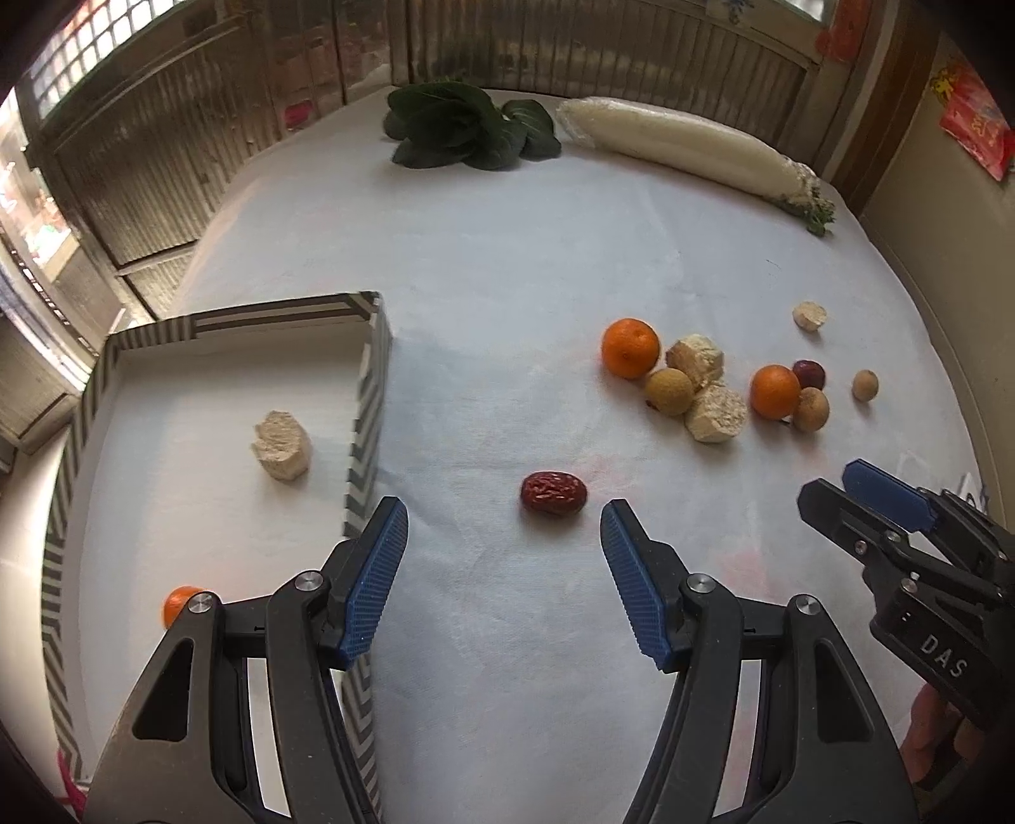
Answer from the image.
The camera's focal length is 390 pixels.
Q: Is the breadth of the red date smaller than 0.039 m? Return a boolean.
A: true
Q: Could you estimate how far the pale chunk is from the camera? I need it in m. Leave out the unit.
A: 0.157
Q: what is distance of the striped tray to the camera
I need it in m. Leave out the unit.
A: 0.163
